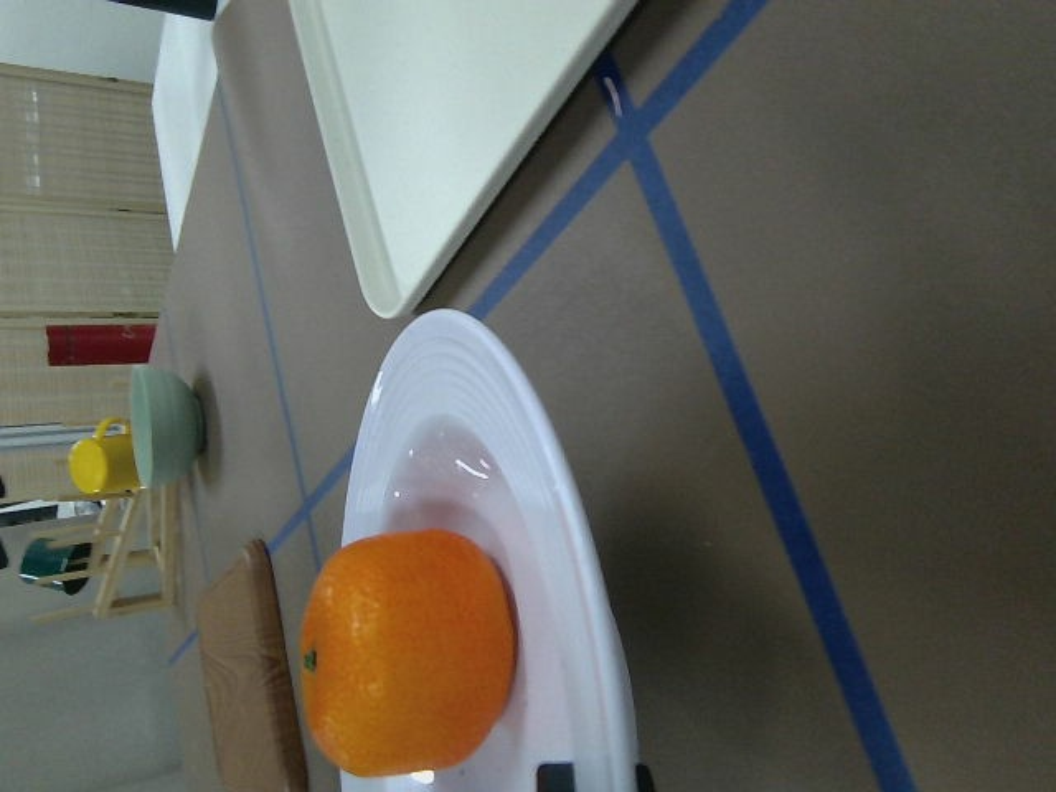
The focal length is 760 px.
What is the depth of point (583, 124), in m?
0.264
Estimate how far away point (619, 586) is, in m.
0.264
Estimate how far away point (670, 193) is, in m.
0.232
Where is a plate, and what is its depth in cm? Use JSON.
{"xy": [459, 454], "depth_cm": 21.8}
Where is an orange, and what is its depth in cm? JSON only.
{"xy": [408, 639], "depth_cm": 19.0}
